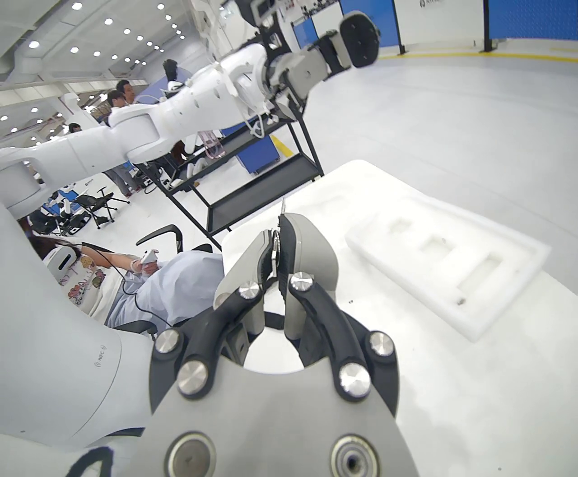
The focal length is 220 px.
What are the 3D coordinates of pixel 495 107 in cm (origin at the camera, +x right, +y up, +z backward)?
(158.0, 86.5, -149.0)

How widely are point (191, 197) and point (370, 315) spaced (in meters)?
3.017

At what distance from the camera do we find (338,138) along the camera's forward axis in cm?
220.8

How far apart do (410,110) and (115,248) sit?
379.5cm

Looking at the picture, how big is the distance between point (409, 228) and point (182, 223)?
8.135ft

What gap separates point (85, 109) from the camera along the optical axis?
4845mm

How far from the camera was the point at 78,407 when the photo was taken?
0.970 ft

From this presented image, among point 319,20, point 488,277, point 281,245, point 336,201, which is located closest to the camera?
point 281,245

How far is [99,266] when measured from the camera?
2.751ft

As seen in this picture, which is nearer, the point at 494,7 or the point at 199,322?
the point at 199,322

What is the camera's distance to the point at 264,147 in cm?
236.1

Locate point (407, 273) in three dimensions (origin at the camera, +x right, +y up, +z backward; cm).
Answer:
(23.3, -9.4, -40.2)

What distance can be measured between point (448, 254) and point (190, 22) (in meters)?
7.286

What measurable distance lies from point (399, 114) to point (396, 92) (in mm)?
559

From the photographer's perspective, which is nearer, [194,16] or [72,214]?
[72,214]

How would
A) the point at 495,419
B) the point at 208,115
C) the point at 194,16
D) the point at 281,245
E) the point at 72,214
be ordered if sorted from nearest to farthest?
1. the point at 281,245
2. the point at 495,419
3. the point at 208,115
4. the point at 72,214
5. the point at 194,16

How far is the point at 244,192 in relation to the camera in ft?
4.881

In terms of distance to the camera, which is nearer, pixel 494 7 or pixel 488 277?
pixel 488 277

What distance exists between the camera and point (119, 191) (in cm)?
420.3

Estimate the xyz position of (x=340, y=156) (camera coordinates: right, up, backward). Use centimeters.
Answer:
(50.3, 62.2, -196.7)

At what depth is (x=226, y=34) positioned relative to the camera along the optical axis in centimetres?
477.0

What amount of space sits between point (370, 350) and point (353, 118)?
2.725 m

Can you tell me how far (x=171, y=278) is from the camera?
0.738 metres
